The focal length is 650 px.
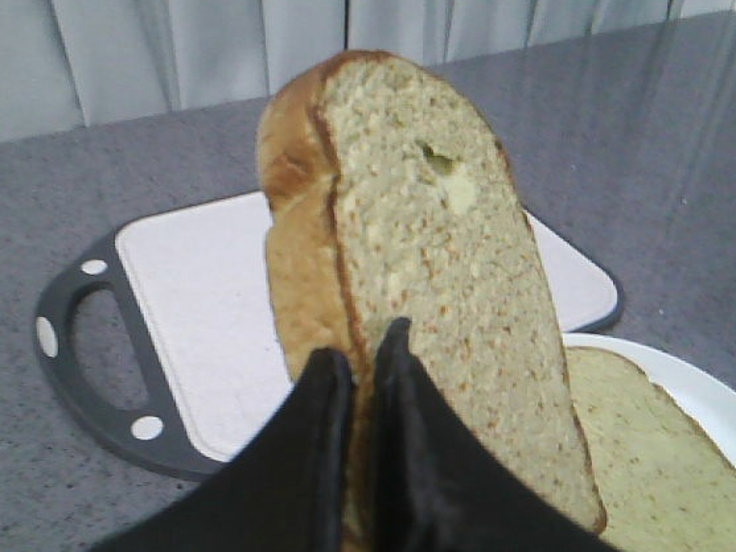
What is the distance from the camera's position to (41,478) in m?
0.33

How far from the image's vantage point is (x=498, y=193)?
198 mm

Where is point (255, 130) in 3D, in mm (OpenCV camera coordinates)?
(-110, -143, 629)

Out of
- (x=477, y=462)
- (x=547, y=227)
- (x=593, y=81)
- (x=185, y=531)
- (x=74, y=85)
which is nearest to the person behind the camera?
(x=185, y=531)

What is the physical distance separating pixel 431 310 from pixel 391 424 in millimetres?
51

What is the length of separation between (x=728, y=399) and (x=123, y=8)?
556 millimetres

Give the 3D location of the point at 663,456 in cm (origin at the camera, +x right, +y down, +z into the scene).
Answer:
(14.2, 8.6, 31.6)

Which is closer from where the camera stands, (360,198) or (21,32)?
(360,198)

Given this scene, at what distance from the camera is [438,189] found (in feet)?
0.54

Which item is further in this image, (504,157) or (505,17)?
(505,17)

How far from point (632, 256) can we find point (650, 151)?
188 mm

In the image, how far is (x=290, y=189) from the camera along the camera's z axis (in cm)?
13.0

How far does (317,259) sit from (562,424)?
0.386ft

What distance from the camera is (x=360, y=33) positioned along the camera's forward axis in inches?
27.70

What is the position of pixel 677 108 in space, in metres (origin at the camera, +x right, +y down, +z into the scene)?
(0.338, -0.183, 0.705)

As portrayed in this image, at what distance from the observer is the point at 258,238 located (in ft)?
1.58

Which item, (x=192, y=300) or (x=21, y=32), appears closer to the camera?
(x=192, y=300)

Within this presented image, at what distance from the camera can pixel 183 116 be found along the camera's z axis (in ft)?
2.12

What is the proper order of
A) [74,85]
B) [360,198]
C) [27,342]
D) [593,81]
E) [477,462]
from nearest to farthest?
[477,462] < [360,198] < [27,342] < [74,85] < [593,81]

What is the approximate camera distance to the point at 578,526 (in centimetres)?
7.2

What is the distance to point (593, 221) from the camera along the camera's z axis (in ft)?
1.73

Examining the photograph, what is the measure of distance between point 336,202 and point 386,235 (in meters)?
0.02

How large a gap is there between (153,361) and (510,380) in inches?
10.33
